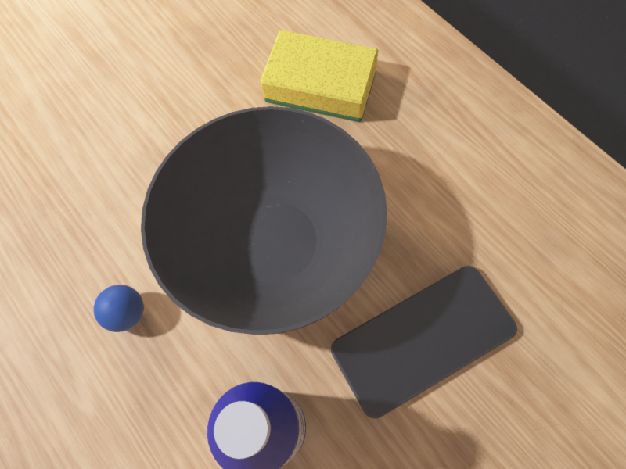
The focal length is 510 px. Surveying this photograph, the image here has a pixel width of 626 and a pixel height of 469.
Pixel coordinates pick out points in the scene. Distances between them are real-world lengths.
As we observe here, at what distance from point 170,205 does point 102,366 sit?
0.487 ft

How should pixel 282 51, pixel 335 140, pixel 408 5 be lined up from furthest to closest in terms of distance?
1. pixel 408 5
2. pixel 282 51
3. pixel 335 140

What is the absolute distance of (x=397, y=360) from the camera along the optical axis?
0.412 metres

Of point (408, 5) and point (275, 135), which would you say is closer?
point (275, 135)

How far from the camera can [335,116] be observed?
1.651 feet

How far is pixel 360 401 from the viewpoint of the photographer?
15.85 inches

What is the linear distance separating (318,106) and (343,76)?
0.038m

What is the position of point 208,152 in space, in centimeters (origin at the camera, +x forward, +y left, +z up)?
(44.3, 9.2, 7.2)

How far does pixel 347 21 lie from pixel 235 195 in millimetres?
237

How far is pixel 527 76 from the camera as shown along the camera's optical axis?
1473 mm

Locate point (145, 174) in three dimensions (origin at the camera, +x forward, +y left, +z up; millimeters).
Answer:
(493, 164, 58)

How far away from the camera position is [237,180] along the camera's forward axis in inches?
18.38

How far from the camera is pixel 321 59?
0.491 metres

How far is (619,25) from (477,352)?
1.545 metres

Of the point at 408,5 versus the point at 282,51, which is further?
the point at 408,5

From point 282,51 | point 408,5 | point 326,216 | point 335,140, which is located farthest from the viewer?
point 408,5

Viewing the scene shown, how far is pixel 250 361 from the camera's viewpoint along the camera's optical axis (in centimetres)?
42.5

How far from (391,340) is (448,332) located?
0.048 metres

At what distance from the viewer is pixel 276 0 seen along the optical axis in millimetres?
564

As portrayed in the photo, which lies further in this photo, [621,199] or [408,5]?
[408,5]

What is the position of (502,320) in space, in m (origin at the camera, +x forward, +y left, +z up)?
(0.419, -0.158, -0.072)

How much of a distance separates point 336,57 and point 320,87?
0.038 metres

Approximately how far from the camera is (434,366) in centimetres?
40.9
